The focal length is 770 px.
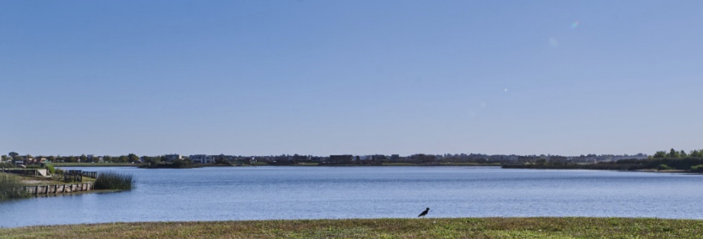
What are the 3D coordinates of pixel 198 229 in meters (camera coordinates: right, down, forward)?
(-3.31, 2.40, 17.08)

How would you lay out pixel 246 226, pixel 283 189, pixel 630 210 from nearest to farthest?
1. pixel 246 226
2. pixel 630 210
3. pixel 283 189

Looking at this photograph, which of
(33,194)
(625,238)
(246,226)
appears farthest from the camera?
(33,194)

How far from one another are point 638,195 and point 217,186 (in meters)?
40.9

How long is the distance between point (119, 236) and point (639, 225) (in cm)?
1103

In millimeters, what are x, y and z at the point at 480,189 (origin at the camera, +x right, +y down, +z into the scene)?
(11334, 6131, 66942)

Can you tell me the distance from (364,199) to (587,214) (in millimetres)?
20388

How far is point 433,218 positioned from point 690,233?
6.20 m

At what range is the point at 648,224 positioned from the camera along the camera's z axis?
668 inches

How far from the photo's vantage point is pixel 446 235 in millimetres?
15352

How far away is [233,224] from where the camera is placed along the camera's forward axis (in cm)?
1809

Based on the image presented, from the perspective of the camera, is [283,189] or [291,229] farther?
[283,189]

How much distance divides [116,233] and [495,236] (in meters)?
7.81

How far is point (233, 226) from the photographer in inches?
697

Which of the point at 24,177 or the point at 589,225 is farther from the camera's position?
the point at 24,177

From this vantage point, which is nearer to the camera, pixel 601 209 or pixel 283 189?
pixel 601 209

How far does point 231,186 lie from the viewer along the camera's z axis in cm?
7759

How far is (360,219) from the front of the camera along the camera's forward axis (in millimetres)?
19042

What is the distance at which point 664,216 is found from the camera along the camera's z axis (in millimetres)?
30378

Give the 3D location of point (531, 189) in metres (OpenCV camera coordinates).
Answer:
(15.60, 6.08, 66.02)

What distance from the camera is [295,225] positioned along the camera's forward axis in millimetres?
17736

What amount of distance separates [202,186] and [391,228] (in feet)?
210

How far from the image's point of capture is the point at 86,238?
15437 mm
